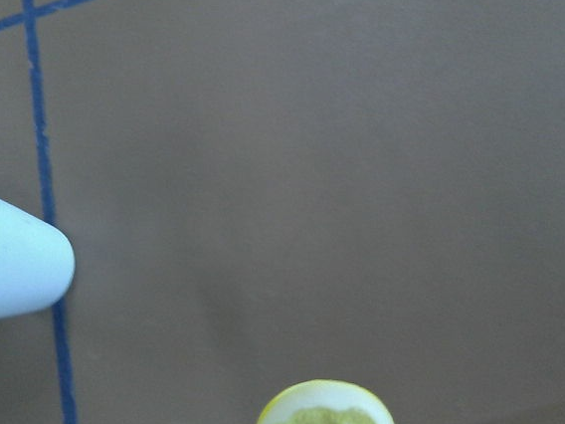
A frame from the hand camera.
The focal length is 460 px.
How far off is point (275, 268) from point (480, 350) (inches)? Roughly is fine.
5 inches

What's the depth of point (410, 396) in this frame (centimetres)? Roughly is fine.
About 26 centimetres from the camera.

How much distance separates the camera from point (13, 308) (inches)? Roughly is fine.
It's 10 inches away.

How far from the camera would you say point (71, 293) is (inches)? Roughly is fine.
About 12 inches from the camera.

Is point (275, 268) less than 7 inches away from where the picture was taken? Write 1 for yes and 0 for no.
0

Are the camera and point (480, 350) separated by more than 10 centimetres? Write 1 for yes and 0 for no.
1

